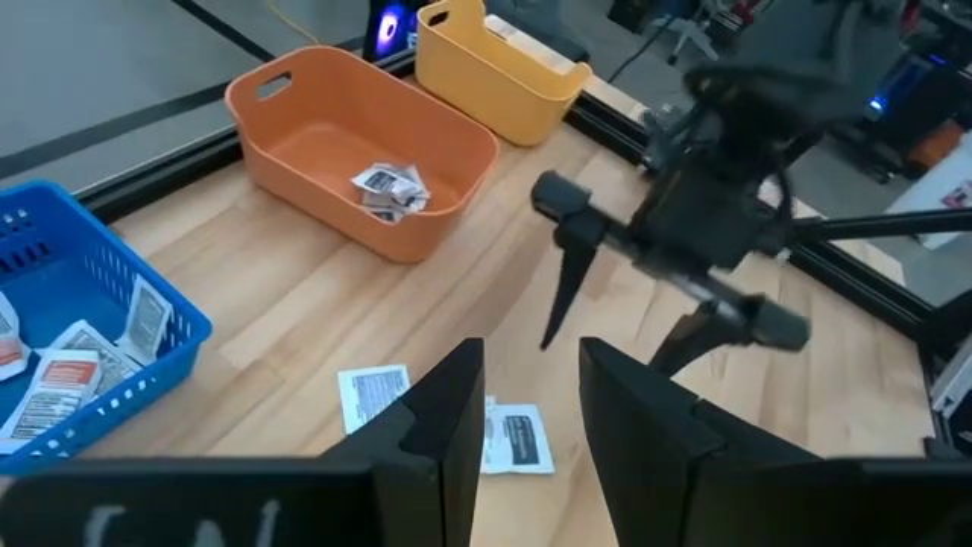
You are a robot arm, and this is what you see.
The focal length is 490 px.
1. 0.1 meters forward along the gripper axis — would that still leave it short of the small white packet near [149, 310]?
Yes
2. What horizontal-and-vertical displacement aligns the gripper with the orange bin near [345, 120] in metres?
To point right at the orange bin near [345, 120], I need to shift 0.156 meters left and 0.036 meters up.
3. How should I move, left or right, to get my gripper in line with the blue plastic basket near [72, 266]?
To bring the tool in line with the blue plastic basket near [72, 266], nudge it left.
4. Please report the left/right offset of the small white packet near [149, 310] from the gripper. Measure in metres.
To be in line with the small white packet near [149, 310], the fingertips should slide 0.213 meters left.
5. How far ahead, along the approach direction, is the orange bin near [345, 120] from the gripper fingers in metres?
The orange bin near [345, 120] lies ahead of the gripper tips, along the gripper axis, by 0.417 meters.
6. Tell me the along-axis distance from the gripper's tips to the blue plastic basket near [72, 266]. Measure in metres.
Along where the gripper points, the separation between its tips and the blue plastic basket near [72, 266] is 0.209 meters.
